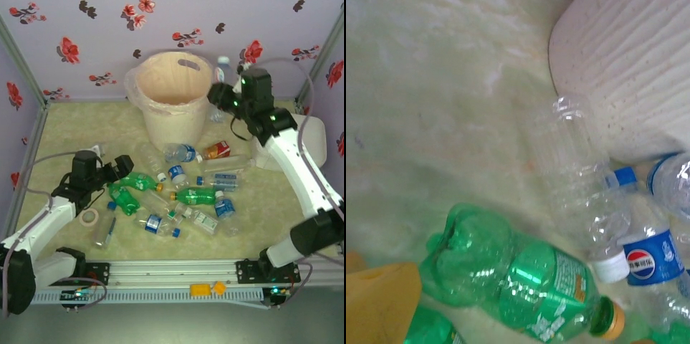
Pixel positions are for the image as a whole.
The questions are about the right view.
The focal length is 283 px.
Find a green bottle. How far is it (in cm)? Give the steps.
Pixel: (519, 279)
Endpoints: (509, 327), (542, 241)
Apparent size = √((542 - 509)² + (327 - 241)²) = 92 px
Actual size ≈ 5.6 cm
Depth = focal length × actual size / apparent size = 283 × 5.6 / 92 = 17.2 cm
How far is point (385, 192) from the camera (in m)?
0.186
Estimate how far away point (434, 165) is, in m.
0.210
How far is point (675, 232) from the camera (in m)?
0.367
